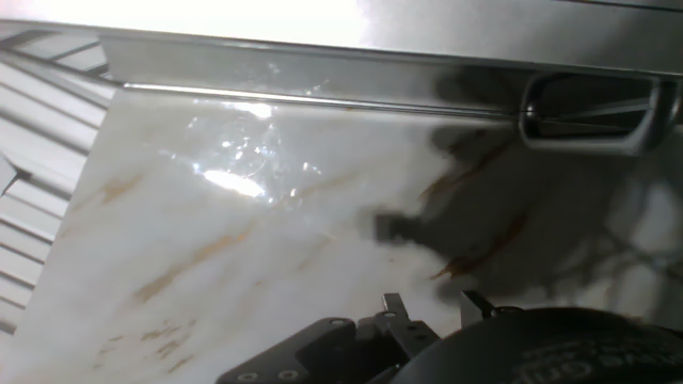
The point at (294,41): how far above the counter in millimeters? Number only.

276

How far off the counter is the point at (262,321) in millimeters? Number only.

0

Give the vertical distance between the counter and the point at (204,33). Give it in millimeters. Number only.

276

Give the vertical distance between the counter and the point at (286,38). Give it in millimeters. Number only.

276

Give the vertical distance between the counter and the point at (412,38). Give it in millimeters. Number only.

275

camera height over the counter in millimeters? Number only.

451

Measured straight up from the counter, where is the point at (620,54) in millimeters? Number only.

275

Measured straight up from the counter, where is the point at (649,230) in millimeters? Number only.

0

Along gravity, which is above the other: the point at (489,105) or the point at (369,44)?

point at (369,44)

